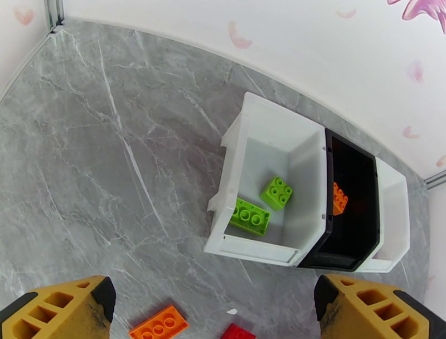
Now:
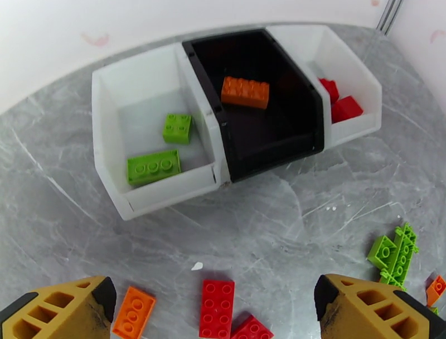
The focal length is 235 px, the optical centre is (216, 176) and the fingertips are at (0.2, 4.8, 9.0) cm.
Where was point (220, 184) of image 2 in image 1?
[290, 265]
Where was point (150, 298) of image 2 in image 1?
[184, 322]
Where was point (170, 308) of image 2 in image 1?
[192, 334]
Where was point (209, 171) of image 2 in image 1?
[291, 253]
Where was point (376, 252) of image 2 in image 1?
out of view
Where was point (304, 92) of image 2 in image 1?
[371, 230]
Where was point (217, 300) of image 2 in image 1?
out of view
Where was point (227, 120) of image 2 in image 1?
[331, 230]
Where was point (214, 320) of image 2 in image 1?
out of view
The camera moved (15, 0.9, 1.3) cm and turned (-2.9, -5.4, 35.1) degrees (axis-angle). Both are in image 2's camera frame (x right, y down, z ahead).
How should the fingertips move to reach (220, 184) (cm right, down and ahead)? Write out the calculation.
Same point in image 1: (290, 265)
Lens distortion: too large to triangulate
Depth ≈ 23.7 cm
Right of the camera = (x − centre x) × depth ÷ focal length = (220 − 216) × 23.7 ÷ 235 = 0.4 cm
Down from the camera = (y − centre y) × depth ÷ focal length = (184 − 176) × 23.7 ÷ 235 = 0.8 cm
From the fingertips = (right, down, depth) − fingertips = (0.4, 0.8, 23.7) − (0.2, 4.8, 9.0) = (0.2, -4.0, 14.7) cm
Would the fingertips close on that exact spot? no
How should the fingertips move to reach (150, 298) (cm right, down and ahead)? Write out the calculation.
Same point in image 1: (184, 322)
Lens distortion: too large to triangulate
Depth ≈ 21.1 cm
Right of the camera ≈ -6.9 cm
Down from the camera ≈ 12.6 cm
From the fingertips = (right, down, depth) − fingertips = (-6.9, 12.6, 21.1) − (0.2, 4.8, 9.0) = (-7.1, 7.8, 12.1) cm
Would the fingertips close on that exact spot? no
